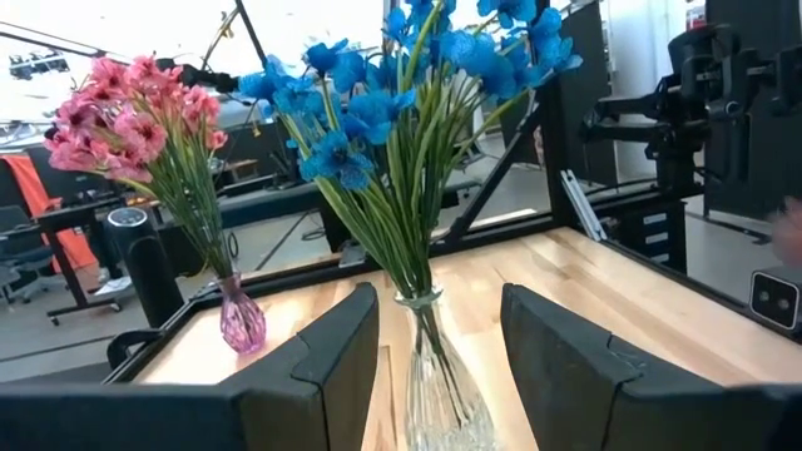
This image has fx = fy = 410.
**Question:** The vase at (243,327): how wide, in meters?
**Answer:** 0.054 meters.

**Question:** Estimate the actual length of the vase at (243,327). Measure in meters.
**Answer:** 0.109 meters.

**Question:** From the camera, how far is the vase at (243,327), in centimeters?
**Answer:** 55.5 centimeters.

